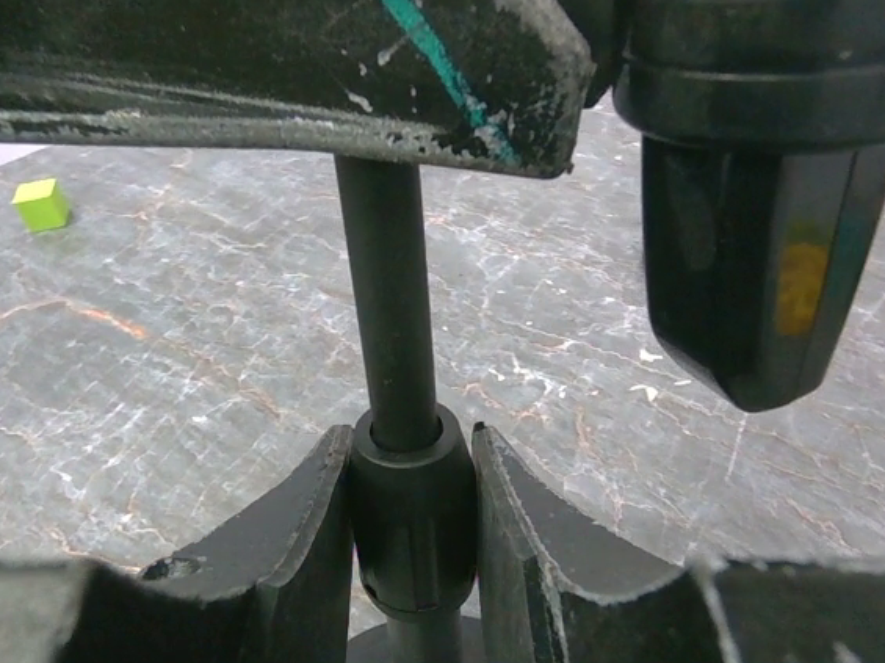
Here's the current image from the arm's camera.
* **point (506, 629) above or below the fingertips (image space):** below
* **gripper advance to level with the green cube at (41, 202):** 29.2 centimeters
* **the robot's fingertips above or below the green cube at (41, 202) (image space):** below
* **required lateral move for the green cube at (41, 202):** left
